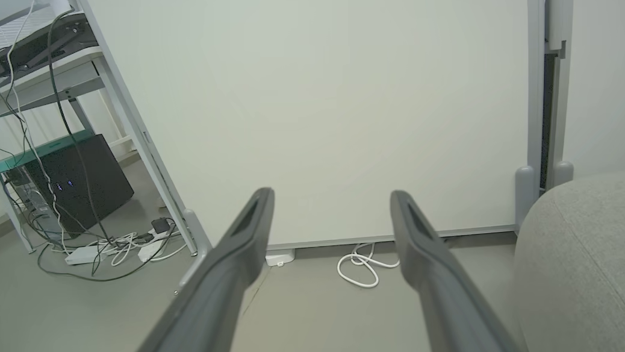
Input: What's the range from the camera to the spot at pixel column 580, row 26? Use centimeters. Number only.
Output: 51.0
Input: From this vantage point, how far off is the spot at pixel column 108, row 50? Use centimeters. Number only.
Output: 79.3
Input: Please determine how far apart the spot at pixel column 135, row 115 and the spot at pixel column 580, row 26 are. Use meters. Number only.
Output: 1.074
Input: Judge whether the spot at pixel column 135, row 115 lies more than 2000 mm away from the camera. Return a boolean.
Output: false
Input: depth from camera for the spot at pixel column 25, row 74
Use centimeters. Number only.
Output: 97.2
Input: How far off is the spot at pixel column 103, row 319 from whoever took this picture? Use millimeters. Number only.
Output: 976
